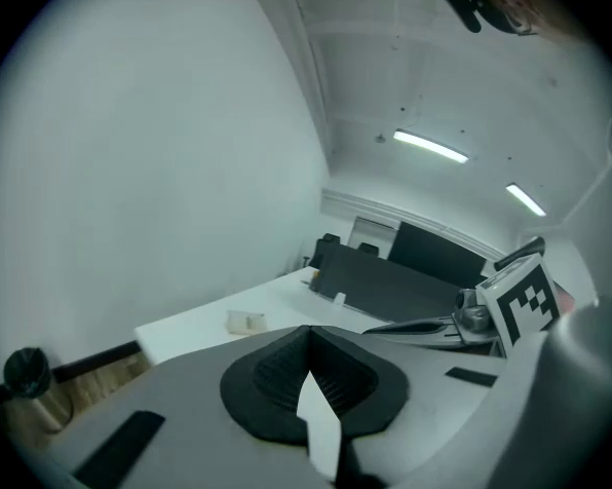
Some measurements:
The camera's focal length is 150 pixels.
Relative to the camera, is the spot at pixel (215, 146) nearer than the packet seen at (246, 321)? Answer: no
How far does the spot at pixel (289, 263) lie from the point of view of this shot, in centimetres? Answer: The spot at pixel (289, 263) sits about 274.3 cm away.
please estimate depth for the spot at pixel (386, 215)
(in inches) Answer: Maybe 125.6 in.
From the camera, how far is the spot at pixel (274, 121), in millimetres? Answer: Approximately 1251 mm.
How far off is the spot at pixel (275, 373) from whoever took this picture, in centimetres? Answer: That's 6.6 cm.
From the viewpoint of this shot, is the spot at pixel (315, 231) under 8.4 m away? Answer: yes
